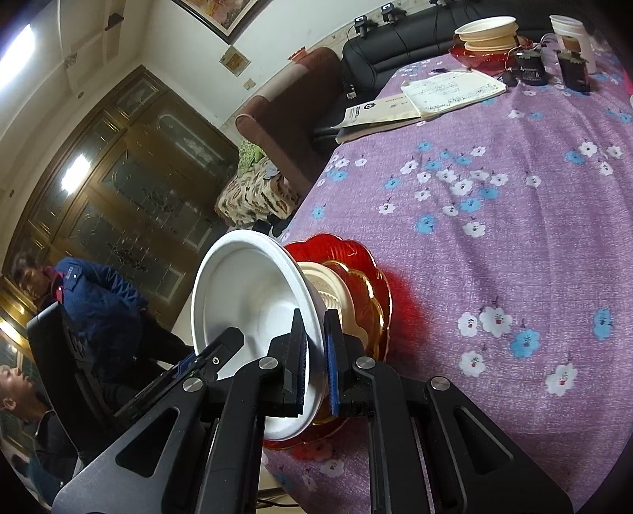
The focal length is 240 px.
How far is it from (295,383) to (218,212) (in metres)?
2.626

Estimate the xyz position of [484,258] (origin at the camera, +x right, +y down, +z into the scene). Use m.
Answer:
(0.135, 0.000, 0.158)

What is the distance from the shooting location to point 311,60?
1.189m

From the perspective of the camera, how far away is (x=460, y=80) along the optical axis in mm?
297

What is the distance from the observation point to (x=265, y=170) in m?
1.852

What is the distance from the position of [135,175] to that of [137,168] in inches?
3.58

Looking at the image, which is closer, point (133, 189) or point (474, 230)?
point (474, 230)

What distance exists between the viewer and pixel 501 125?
0.199 metres

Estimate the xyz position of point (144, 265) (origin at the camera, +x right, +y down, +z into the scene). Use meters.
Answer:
(-1.894, 0.073, 2.275)

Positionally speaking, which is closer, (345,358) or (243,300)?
(345,358)

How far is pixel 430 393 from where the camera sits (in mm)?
62

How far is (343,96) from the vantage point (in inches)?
51.53

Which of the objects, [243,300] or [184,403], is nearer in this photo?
[184,403]

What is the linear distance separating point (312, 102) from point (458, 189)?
1.346 meters

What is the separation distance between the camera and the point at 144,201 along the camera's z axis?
7.296 feet

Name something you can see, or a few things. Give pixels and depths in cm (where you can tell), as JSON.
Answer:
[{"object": "blue jacket", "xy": [99, 304]}, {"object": "open booklet", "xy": [451, 92], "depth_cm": 29.2}, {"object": "white cup", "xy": [570, 33]}]

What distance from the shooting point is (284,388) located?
71 mm
